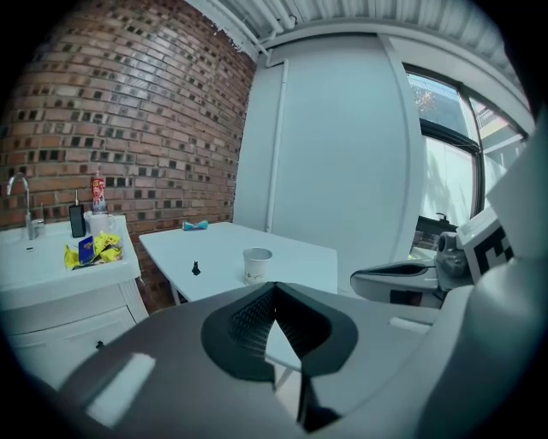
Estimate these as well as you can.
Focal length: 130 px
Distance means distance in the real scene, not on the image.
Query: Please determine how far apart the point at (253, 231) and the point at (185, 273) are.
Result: 20.8 in.
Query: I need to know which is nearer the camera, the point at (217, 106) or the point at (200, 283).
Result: The point at (200, 283).
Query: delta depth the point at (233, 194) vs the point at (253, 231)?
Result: 12.7 in.
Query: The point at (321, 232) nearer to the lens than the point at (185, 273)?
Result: No.
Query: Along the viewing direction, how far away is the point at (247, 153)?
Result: 41.3 in.
